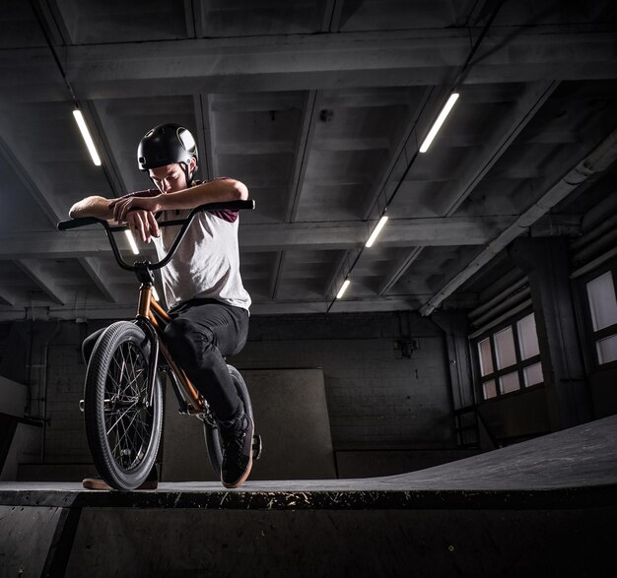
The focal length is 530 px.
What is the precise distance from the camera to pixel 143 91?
4.61 meters

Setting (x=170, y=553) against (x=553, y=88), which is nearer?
(x=170, y=553)

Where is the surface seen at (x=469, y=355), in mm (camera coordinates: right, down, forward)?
(3729, 1551, 12172)

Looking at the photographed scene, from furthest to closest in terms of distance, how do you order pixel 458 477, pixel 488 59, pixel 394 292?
pixel 394 292 → pixel 488 59 → pixel 458 477

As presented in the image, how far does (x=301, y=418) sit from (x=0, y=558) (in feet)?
30.6

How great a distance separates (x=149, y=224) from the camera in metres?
1.65

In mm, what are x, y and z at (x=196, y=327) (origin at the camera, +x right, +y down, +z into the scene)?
(-337, 116, 1585)

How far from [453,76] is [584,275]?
15.5 ft

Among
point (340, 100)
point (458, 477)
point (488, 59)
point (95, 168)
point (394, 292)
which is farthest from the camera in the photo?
point (394, 292)

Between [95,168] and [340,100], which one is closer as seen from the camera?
[340,100]

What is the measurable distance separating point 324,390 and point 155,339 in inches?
383

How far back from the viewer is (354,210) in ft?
25.3

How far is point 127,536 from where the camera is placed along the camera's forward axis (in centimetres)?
109

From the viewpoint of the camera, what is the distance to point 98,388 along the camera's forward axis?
4.76 ft

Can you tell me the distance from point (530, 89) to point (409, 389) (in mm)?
8103

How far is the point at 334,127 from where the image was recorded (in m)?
5.78

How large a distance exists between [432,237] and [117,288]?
6.41 m

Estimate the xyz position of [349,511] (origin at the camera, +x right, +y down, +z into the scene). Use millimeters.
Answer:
(80, 435, 1027)

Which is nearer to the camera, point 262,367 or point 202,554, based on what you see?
point 202,554

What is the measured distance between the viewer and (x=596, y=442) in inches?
67.8

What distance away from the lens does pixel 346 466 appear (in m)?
9.73

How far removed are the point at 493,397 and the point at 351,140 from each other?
752cm

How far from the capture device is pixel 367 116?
5.66m
